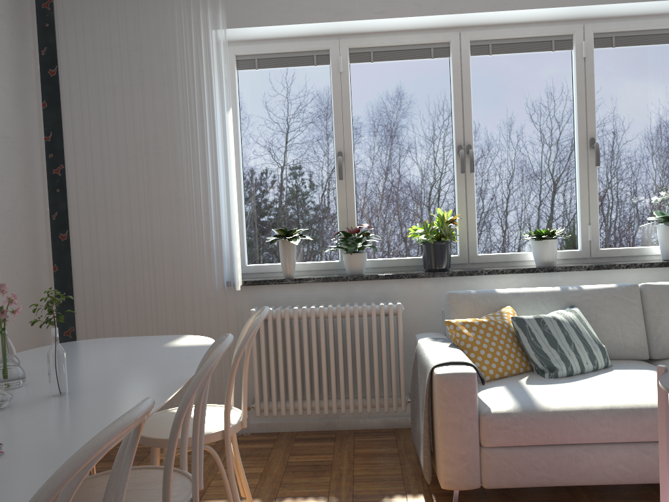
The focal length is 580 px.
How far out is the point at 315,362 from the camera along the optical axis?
130 inches

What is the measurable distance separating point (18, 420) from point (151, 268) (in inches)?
86.0

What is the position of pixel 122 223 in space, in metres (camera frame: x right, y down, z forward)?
(-1.27, -0.23, 3.46)

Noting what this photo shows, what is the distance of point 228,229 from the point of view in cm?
345

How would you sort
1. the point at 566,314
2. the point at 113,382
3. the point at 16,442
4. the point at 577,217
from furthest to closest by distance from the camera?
1. the point at 577,217
2. the point at 566,314
3. the point at 113,382
4. the point at 16,442

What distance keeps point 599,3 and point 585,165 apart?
36.8 inches

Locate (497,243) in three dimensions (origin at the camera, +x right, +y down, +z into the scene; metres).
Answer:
(1.04, -0.11, 3.70)

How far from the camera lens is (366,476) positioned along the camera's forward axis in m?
2.83

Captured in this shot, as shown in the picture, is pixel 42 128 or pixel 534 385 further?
pixel 42 128

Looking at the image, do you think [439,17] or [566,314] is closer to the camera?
[566,314]

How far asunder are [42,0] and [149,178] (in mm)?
1288

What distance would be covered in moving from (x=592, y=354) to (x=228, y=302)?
2.00 meters

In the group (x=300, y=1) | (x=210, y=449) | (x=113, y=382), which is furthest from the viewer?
(x=300, y=1)

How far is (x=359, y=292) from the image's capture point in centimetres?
350

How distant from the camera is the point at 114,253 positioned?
349 centimetres

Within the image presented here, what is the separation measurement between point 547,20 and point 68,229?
3.22 m

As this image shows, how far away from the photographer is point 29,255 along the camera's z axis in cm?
338

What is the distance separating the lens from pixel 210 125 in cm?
341

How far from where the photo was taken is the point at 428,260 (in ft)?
11.5

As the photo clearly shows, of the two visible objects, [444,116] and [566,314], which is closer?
[566,314]

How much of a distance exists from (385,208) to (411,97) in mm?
723

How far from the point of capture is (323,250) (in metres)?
3.75

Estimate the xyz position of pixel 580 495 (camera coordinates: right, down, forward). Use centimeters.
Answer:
(107, 102, 251)
